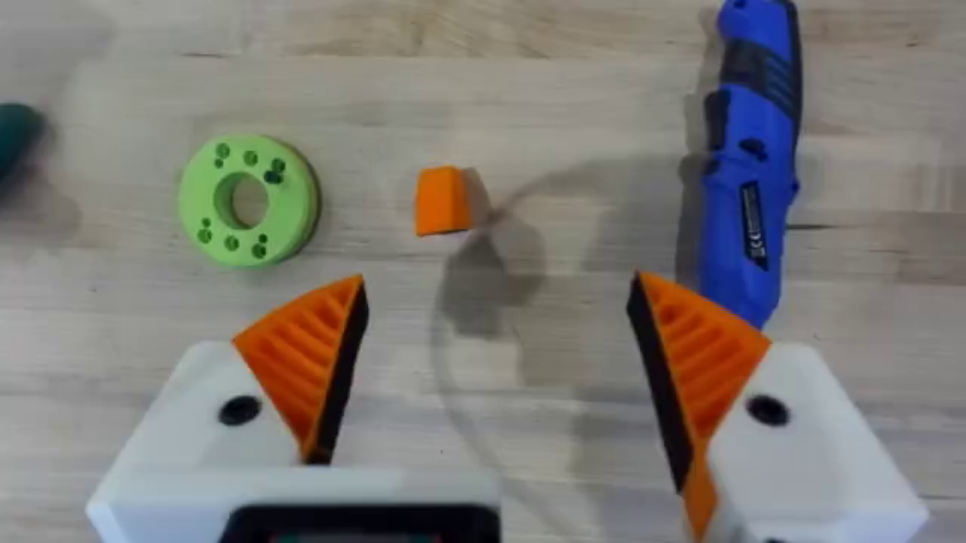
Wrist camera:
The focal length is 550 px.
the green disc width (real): 9.2 centimetres
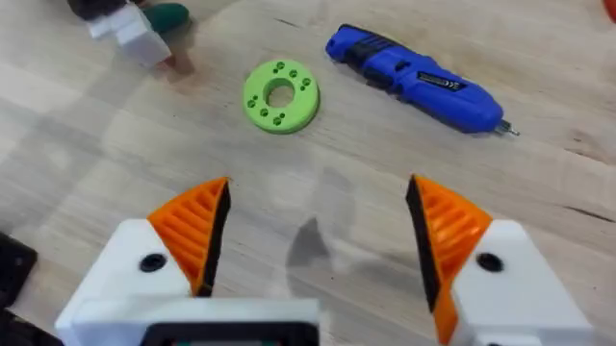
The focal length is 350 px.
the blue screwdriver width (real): 5.1 centimetres
